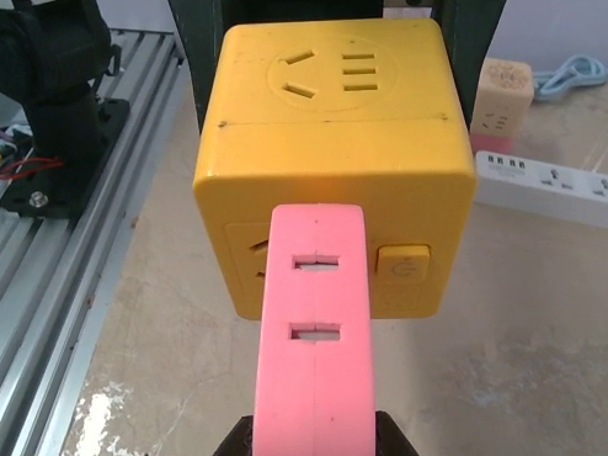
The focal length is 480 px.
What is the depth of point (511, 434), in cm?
31.6
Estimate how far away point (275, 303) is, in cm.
7.5
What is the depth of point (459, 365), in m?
0.350
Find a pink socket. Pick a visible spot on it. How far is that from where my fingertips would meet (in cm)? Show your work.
Where the fingertips would meet: at (314, 443), depth ≈ 9.6 cm
Pink socket: at (315, 380), depth ≈ 6.9 cm
Ahead = object depth − fingertip depth = 6.9 − 9.6 = -2.7 cm
Right of the fingertips ≈ 0.0 cm
Down from the fingertips ≈ -1.8 cm
Distance = √(ahead² + right² + down²) = √((-2.7)² + 0.0² + (-1.8)²) = 3.2 cm
